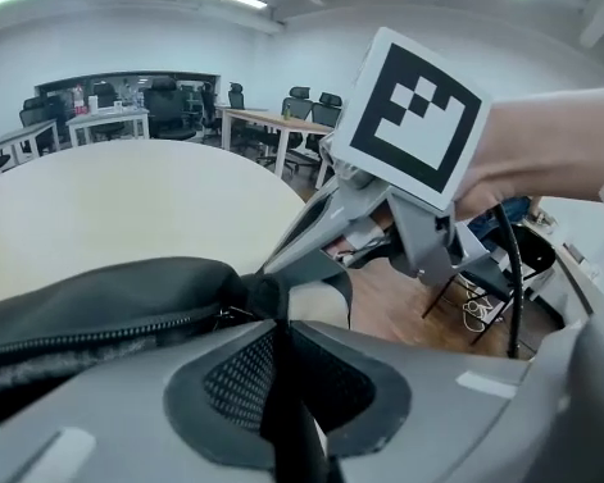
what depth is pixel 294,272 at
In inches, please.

about 6.0 in

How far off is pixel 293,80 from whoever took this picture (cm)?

about 285.8 cm

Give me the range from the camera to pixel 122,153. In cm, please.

about 38.9 cm

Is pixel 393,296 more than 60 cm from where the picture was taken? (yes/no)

yes

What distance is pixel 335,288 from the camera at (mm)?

about 173 mm

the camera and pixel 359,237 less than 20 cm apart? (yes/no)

yes

